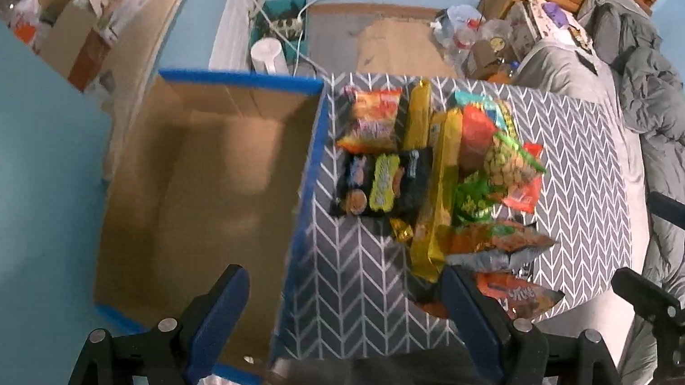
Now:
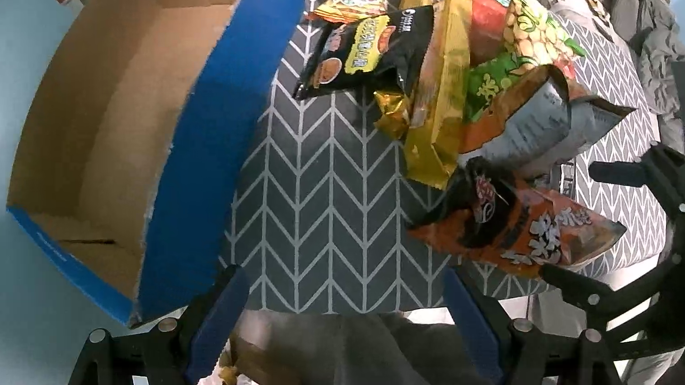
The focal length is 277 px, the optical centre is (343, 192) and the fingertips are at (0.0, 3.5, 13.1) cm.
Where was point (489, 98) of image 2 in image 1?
[469, 215]
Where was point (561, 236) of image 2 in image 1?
[512, 307]
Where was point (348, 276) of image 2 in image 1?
[375, 334]
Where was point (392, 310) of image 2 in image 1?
[404, 352]
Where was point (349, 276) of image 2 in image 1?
[376, 334]
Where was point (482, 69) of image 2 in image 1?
[466, 187]
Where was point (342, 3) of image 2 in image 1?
[362, 138]
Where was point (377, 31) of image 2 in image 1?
[391, 172]
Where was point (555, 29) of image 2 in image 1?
[523, 156]
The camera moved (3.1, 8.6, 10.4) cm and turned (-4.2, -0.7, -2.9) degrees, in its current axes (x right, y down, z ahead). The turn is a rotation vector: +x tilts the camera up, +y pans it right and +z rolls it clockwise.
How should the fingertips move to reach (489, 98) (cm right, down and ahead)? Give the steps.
Match in image 1: (469, 215)
Lens distortion: too large to triangulate
Estimated depth ≈ 19.3 cm
Right of the camera ≈ 11.8 cm
Down from the camera ≈ -7.6 cm
From the fingertips = (right, down, depth) - fingertips = (11.8, -7.6, 19.3) - (0.0, 3.5, 13.1) = (11.8, -11.1, 6.2) cm
Between the fingers? no
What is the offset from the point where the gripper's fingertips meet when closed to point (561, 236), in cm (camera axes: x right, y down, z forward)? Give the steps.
Match in image 1: (512, 307)
Lens distortion: too large to triangulate
Estimated depth ≈ 13.6 cm
Right of the camera ≈ 14.1 cm
Down from the camera ≈ 2.9 cm
From the fingertips = (right, down, depth) - fingertips = (14.1, 2.9, 13.6) - (0.0, 3.5, 13.1) = (14.1, -0.6, 0.5) cm
Between the fingers? no
